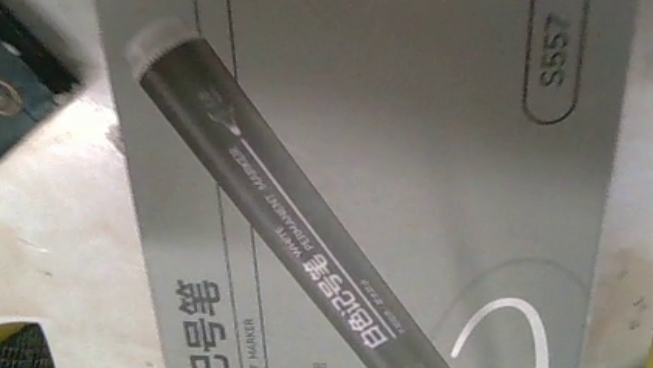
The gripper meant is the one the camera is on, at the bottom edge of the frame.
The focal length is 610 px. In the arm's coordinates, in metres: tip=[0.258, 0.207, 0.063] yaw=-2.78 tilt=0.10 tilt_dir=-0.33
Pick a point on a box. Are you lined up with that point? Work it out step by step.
Box: at (362, 134)
Where the gripper would land: (357, 276)
Offset right in the image ≈ 0.001 m
Offset up in the image ≈ 0.028 m
Image right, in the arm's axes = (cos(yaw), sin(yaw)) = (cos(-2.78), sin(-2.78)) = (-0.935, -0.354)
Image up, in the arm's axes = (-sin(yaw), cos(yaw)) = (0.354, -0.935)
Move = offset right × image right + offset up × image up = 0.001 × (-0.935, -0.354) + 0.028 × (0.354, -0.935) = (0.009, -0.027) m
Goal = tip + move = (0.258, 0.207) + (0.009, -0.027) = (0.267, 0.180) m
Distance to move = √(0.009² + (-0.027)²) = 0.028 m
Lined up (within 0.02 m)? 0.028 ≥ 0.02, so no
